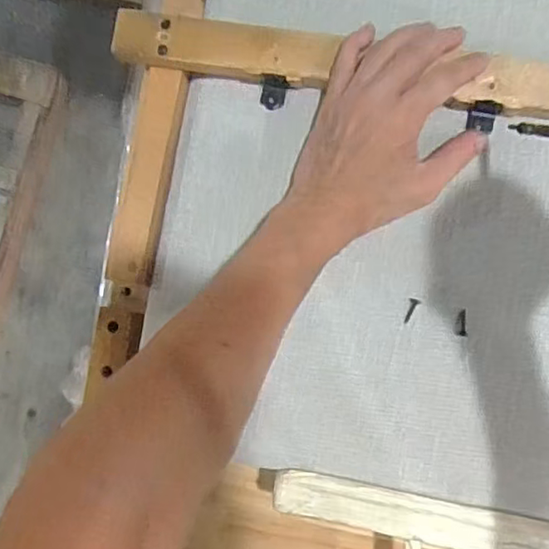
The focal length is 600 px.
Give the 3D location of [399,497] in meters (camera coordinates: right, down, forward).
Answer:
(0.087, 0.157, 0.416)

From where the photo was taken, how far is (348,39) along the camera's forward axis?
1.380ft

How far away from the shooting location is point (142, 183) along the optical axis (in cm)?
45.0

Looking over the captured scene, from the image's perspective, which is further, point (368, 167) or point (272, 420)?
point (272, 420)

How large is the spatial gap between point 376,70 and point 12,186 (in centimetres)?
100.3

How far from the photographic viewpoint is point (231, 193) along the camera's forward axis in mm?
448

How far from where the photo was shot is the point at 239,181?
44.7 cm

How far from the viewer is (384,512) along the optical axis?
0.417 m

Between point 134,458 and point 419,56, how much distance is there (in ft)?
1.024

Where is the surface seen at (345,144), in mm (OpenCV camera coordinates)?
(47, -85, 393)

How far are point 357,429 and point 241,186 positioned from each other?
0.197 m

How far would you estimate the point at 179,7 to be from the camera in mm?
520

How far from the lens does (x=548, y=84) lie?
1.347 ft

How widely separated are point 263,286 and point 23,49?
1229mm

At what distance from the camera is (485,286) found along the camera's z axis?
0.421m

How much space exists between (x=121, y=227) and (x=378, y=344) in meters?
0.210

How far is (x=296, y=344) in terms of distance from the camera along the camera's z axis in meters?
0.430

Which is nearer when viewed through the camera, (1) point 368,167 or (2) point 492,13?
(1) point 368,167

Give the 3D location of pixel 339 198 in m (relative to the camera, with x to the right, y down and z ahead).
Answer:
(0.042, -0.048, 0.386)

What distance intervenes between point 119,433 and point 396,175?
0.244 m
